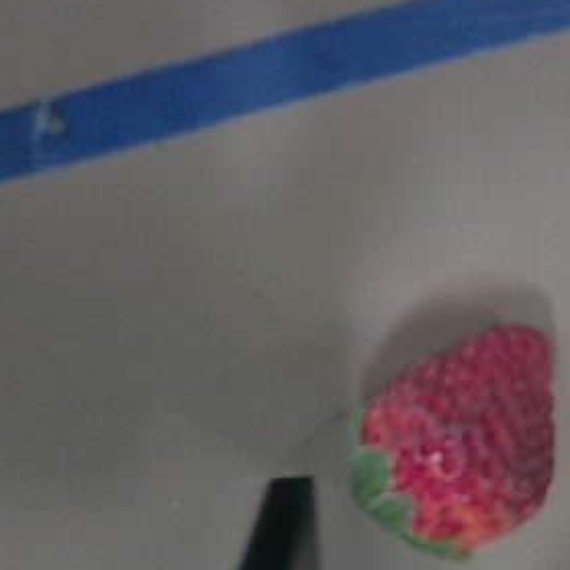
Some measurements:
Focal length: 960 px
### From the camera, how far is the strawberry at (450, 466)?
0.143 m

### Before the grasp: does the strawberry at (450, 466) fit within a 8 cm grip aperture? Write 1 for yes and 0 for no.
1

